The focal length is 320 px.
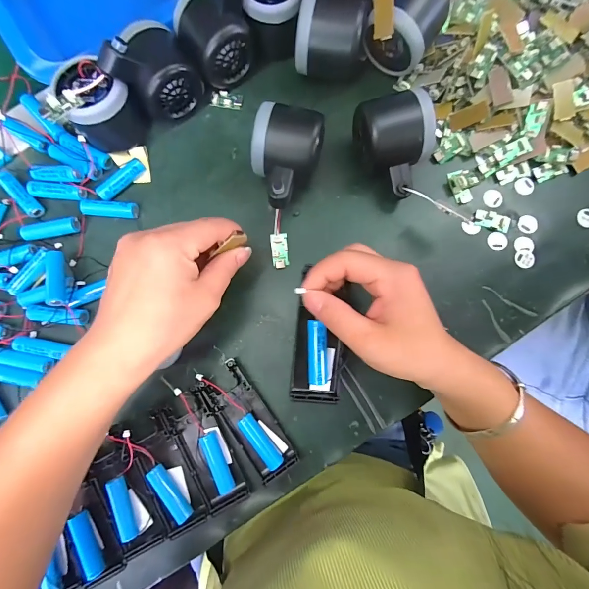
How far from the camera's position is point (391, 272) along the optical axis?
19.0cm

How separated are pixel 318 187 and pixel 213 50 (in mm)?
141

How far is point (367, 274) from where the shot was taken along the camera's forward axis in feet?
0.640

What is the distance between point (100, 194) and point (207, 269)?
0.540 feet

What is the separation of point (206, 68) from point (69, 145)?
0.490 feet

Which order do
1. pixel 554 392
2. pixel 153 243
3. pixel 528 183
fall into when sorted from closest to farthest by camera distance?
pixel 153 243 < pixel 528 183 < pixel 554 392

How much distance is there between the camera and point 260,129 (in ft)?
0.824

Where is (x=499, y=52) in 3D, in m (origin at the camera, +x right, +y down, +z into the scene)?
(0.173, -0.204, 0.270)

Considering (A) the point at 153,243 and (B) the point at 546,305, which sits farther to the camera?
(B) the point at 546,305

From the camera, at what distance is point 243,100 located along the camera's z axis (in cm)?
31.3

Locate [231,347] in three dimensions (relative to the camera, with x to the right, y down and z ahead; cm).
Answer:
(-5.7, 4.9, 29.3)

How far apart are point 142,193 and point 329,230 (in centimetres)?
18.5

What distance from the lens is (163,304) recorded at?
0.180 metres

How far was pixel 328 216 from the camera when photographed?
1.008 feet

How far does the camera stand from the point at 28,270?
0.958 feet

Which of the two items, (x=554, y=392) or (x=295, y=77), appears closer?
(x=295, y=77)

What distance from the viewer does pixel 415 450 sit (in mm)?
389

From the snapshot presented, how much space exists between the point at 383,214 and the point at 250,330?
0.165 m

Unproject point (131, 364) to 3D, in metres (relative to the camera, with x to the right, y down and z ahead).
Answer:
(-0.093, 0.040, 0.184)

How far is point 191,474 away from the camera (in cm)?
27.8

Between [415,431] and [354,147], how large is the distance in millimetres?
346

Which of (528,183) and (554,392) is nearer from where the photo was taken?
(528,183)

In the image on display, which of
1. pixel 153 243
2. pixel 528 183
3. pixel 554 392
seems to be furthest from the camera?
pixel 554 392
